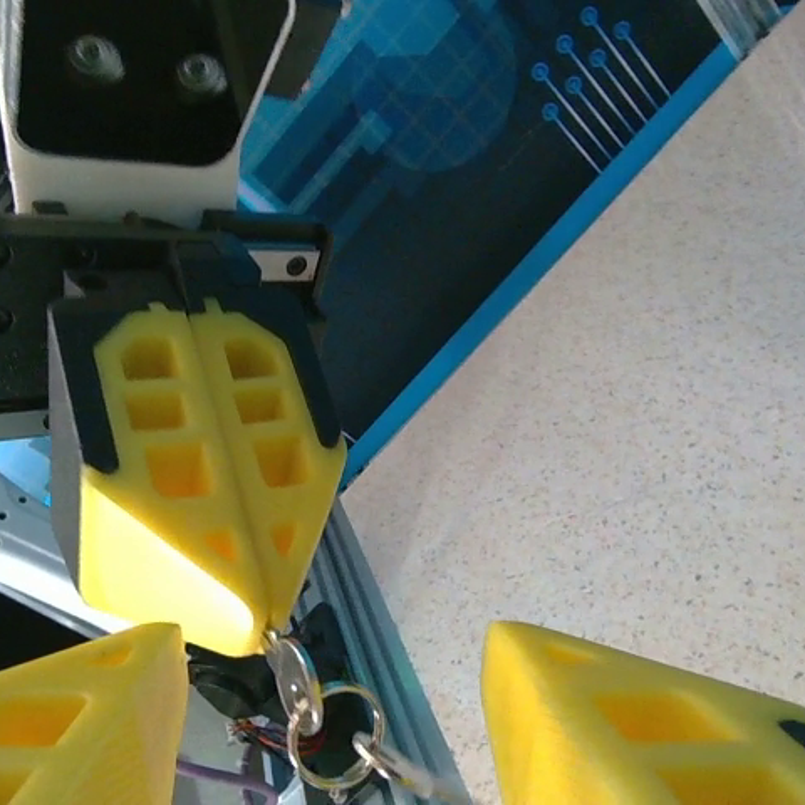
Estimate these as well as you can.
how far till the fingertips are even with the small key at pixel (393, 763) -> 0.226 meters.
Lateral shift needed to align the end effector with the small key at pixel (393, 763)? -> 0.046 meters to the right.
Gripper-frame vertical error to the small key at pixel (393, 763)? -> 0.344 meters down.
